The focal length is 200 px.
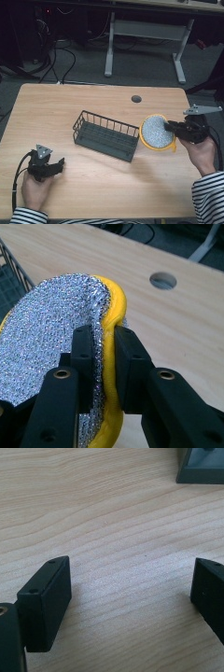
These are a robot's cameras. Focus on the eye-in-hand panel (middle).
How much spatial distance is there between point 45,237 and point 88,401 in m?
0.49

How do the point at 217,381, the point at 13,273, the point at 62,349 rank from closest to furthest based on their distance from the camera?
the point at 62,349 < the point at 217,381 < the point at 13,273

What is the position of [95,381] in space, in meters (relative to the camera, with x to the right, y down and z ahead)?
(-0.007, 0.020, 0.087)

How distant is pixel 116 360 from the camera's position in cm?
9.0

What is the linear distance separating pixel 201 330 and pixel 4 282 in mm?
346

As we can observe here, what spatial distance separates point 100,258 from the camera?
42.8 cm

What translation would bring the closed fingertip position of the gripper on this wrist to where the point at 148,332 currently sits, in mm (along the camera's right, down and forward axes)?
(62, -12, 215)

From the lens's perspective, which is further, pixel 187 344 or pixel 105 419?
pixel 187 344

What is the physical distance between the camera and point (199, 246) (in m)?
1.59

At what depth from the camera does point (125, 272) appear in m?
0.41

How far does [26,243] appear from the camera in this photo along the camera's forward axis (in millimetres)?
451

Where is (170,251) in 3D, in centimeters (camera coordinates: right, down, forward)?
(41.8, -61.5, 153.5)

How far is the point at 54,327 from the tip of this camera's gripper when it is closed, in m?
0.03

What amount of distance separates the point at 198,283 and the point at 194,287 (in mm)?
13

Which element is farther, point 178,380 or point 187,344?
point 187,344

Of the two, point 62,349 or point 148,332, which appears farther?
point 148,332

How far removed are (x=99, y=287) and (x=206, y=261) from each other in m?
1.61

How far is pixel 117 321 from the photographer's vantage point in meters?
0.10

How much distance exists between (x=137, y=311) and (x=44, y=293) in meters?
0.24

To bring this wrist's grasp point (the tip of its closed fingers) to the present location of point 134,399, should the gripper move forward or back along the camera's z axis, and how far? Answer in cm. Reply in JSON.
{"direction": "back", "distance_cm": 3.3}

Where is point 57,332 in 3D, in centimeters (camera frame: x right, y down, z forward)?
(-3.1, -0.2, 11.2)

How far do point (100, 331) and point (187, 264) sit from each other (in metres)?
0.39

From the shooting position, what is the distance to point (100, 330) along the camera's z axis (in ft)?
0.31

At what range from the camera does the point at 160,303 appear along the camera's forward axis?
0.36 meters

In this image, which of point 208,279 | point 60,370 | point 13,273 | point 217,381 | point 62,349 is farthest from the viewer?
point 208,279

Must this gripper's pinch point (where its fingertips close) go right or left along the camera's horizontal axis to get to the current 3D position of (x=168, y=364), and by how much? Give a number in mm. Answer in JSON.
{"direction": "right", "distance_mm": 84}

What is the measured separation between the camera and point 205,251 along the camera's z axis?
4.906ft
